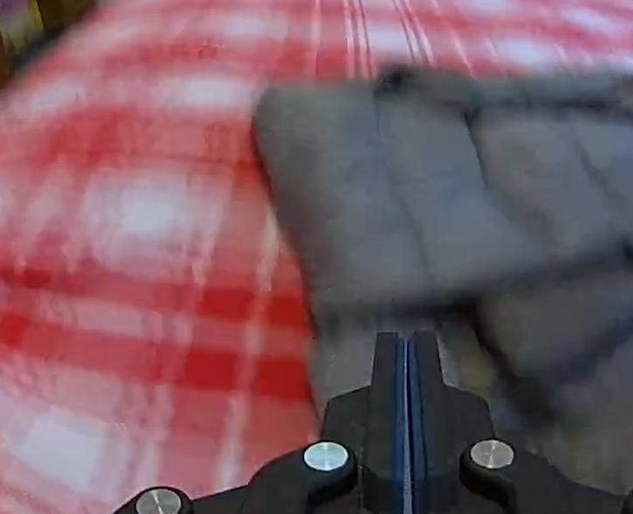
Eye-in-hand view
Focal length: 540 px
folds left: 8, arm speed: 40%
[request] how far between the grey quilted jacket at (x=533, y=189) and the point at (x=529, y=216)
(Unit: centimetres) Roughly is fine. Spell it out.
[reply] three centimetres
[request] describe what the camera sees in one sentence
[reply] A black gripper with closed fingers is in front of a grey padded fabric item lying on a red and white plaid cloth.
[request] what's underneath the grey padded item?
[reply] a red and white plaid cloth
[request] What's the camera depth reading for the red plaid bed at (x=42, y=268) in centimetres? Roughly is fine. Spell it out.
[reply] thirty centimetres
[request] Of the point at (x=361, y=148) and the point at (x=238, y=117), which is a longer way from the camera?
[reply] the point at (x=238, y=117)
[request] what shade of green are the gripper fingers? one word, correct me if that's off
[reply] Black
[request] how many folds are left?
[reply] 8 folds
